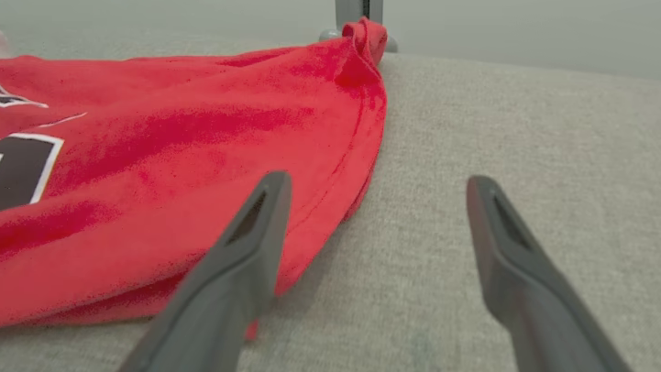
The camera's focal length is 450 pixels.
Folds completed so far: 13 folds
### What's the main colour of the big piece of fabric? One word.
Red

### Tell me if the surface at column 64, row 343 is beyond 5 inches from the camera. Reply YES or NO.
YES.

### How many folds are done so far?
13 folds

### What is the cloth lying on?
The cloth is lying on a speckled grey surface.

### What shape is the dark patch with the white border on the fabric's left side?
The visible part is roughly four-sided with straight edges.

